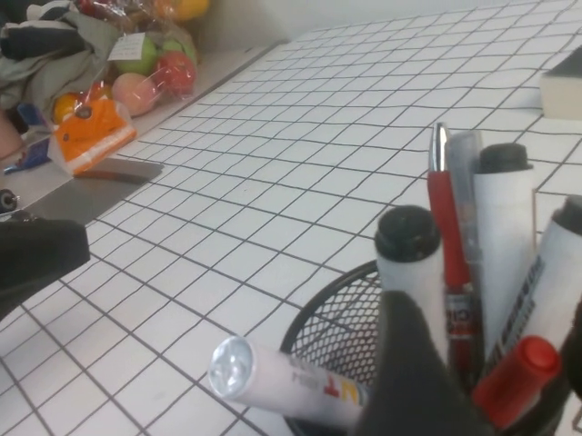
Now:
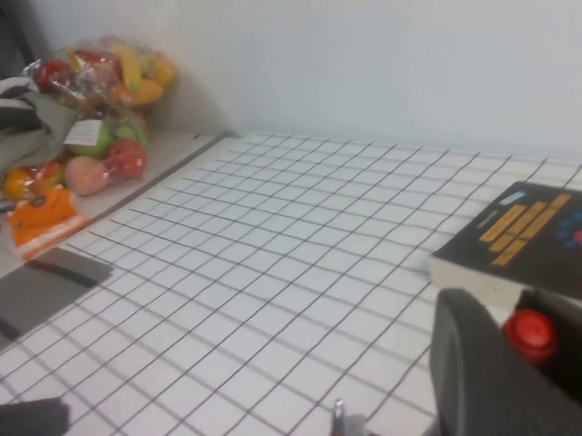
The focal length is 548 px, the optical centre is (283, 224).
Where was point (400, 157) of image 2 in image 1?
[483, 16]
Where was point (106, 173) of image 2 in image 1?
[154, 89]
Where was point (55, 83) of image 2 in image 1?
[95, 3]
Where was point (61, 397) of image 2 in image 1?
[111, 279]
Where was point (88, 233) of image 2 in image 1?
[138, 142]
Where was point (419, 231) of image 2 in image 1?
[519, 72]
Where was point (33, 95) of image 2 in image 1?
[72, 14]
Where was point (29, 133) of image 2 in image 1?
[73, 56]
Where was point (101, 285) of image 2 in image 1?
[151, 182]
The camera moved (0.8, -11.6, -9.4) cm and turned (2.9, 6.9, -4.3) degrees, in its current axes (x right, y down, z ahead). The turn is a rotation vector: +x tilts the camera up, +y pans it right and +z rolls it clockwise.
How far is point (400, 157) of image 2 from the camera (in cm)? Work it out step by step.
In image 1: (483, 16)
Lens distortion: small
Corrected for the turn = (483, 16) rotated by (-2.9, -6.9, 4.3) degrees = (421, 66)
Parallax in y = 66 - 157 = -91 px
Pixels from centre = 66 - 224 = -158 px
Depth = (focal length × move down - pixels from centre × move ahead) / parallax = (548 × (-11.6) - (-158) × (-9.4)) / (-91) = (-6356.8 - 1485.2) / (-91) = -7842 / (-91) = 86.2 cm
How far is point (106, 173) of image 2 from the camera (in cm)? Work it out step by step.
In image 1: (154, 89)
Lens distortion: small
Corrected for the turn = (154, 89) rotated by (-2.9, -6.9, 4.3) degrees = (94, 102)
Parallax in y = 102 - 173 = -71 px
Pixels from centre = 102 - 224 = -122 px
Depth = (focal length × move down - pixels from centre × move ahead) / parallax = (548 × (-11.6) - (-122) × (-9.4)) / (-71) = (-6356.8 - 1146.8) / (-71) = -7503.6 / (-71) = 105.7 cm
